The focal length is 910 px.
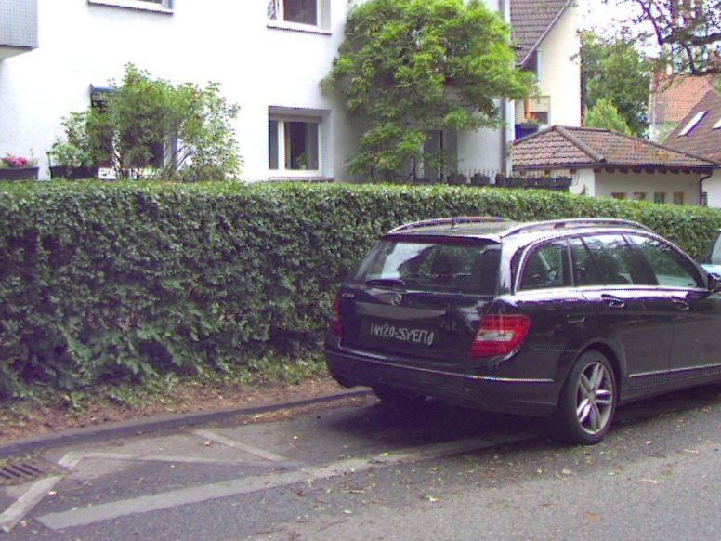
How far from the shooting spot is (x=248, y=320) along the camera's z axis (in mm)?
8011

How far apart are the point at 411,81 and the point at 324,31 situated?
208 centimetres

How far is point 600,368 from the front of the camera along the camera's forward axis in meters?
6.88

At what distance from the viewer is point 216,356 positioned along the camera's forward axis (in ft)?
25.2

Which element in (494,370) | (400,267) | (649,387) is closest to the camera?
(494,370)

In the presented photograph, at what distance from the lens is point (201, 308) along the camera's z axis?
7.54 metres

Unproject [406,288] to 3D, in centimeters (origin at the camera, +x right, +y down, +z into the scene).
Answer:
(29, 11, 648)

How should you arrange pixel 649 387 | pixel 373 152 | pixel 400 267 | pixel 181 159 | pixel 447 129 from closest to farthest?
pixel 400 267
pixel 649 387
pixel 181 159
pixel 373 152
pixel 447 129

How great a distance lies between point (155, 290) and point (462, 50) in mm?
12595

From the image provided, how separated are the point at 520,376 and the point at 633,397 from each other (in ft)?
7.09

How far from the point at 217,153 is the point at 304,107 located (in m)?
5.22

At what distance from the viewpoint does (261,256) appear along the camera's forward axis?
815 cm

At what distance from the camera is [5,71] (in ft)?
44.2

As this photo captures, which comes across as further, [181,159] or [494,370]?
[181,159]

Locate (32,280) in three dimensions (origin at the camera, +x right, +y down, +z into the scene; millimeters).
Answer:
(-2290, 82, 6144)

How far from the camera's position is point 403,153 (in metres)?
17.9

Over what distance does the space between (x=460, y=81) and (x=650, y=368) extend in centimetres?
1201

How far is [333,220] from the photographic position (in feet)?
28.0

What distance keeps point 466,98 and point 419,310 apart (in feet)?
45.6

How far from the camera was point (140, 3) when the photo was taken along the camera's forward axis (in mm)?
15152

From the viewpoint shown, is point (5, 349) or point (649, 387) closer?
point (5, 349)

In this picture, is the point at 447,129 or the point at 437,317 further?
the point at 447,129

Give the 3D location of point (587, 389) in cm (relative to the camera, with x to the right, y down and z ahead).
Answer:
(147, 75, 664)
